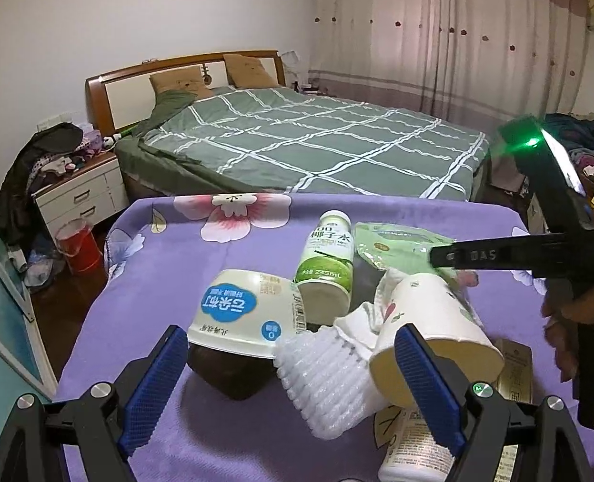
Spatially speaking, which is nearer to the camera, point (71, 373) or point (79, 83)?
point (71, 373)

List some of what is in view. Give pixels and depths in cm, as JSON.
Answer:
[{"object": "purple floral cloth", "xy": [205, 463], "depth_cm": 15.2}]

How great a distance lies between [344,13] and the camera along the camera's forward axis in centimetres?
248.0

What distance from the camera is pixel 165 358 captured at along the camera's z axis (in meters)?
0.091

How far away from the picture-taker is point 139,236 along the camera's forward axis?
36.9cm

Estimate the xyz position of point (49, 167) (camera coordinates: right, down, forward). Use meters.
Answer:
(-1.347, -0.426, 1.140)

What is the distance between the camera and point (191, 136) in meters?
1.379

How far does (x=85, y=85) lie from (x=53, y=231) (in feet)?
3.336

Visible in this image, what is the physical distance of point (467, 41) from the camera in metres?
1.929

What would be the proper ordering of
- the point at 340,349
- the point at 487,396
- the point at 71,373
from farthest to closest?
the point at 71,373
the point at 340,349
the point at 487,396

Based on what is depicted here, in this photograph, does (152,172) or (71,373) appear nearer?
(71,373)

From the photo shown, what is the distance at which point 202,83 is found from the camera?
6.392ft

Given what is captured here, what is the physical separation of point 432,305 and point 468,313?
32 mm

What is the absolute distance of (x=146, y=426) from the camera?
68mm

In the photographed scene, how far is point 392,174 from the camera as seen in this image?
95.6cm

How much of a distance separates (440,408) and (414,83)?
3143 mm

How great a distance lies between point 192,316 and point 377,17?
130.35 inches

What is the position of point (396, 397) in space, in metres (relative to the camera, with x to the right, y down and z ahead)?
(0.060, 0.091, 0.148)
